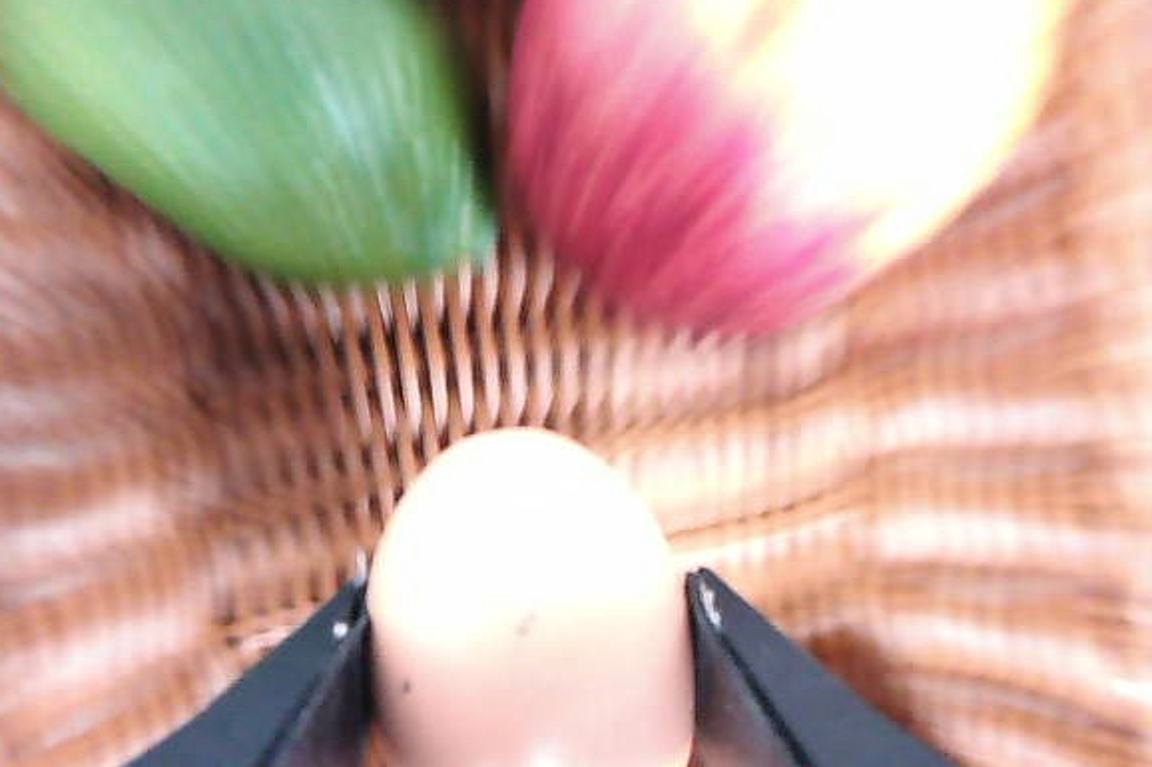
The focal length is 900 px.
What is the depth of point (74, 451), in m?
0.148
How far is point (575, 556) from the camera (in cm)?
10.8
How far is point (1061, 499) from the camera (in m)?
0.150
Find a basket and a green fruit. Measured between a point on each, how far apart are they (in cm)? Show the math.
Basket: pixel (148, 447), depth ≈ 16.2 cm
Green fruit: pixel (232, 58), depth ≈ 12.2 cm
Difference across the image ≈ 6.2 cm
Depth difference = 16.2 − 12.2 = 4.0 cm
Straight-line distance = √(difference across the image² + depth difference²) = √(6.2² + 4.0²) = 7.4 cm
